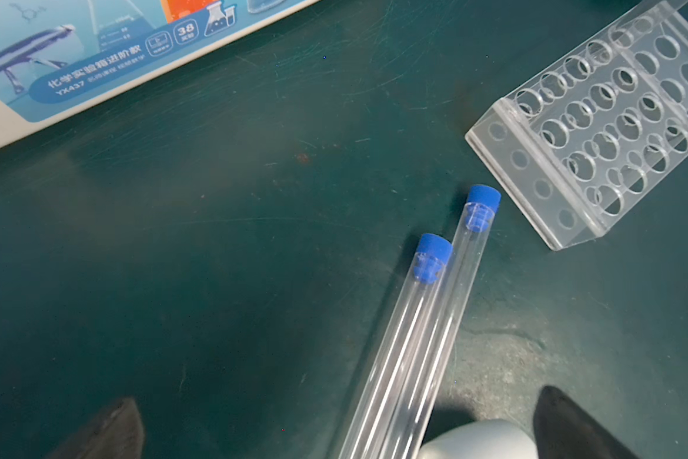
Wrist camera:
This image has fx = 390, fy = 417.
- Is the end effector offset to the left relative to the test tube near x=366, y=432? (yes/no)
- Yes
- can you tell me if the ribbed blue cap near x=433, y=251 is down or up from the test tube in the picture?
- Up
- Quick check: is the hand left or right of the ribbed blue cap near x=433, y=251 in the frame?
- Left
